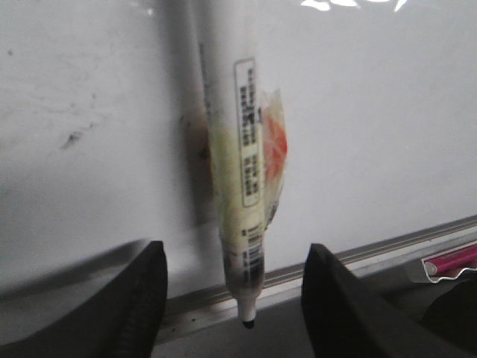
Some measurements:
**Question:** Which way is the marker seen at 247,208 from the hand, and how far along each of the hand's axes?
Options: 3 mm to the right, 22 mm up, 2 mm back | 3 mm to the right, 22 mm down, 2 mm back
**Answer:** 3 mm to the right, 22 mm up, 2 mm back

